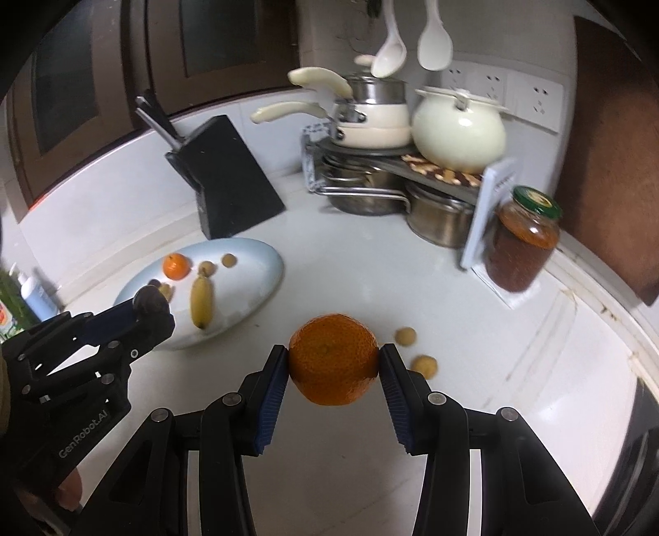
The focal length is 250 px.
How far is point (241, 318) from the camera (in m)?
0.29
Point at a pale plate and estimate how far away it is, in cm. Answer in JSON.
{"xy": [241, 287], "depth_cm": 35.8}
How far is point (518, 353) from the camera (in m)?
0.25
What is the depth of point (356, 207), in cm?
47.8
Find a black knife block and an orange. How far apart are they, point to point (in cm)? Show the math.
Black knife block: pixel (237, 196), depth ~ 42.4 cm
Orange: pixel (333, 352), depth ~ 10.8 cm
Offset across the image ~ 25.9 cm
Depth offset = 42.4 - 10.8 = 31.6 cm
Distance = sqrt(offset across the image**2 + depth offset**2) = sqrt(25.9**2 + 31.6**2) = 40.9 cm
